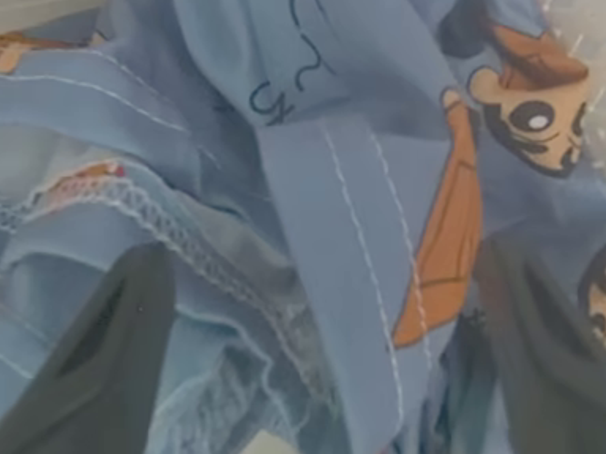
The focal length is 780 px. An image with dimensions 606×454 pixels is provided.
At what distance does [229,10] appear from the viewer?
0.123 m

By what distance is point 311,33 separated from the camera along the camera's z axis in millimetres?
120

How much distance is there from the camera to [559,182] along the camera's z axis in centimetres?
14.9

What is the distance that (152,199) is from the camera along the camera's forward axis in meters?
0.118
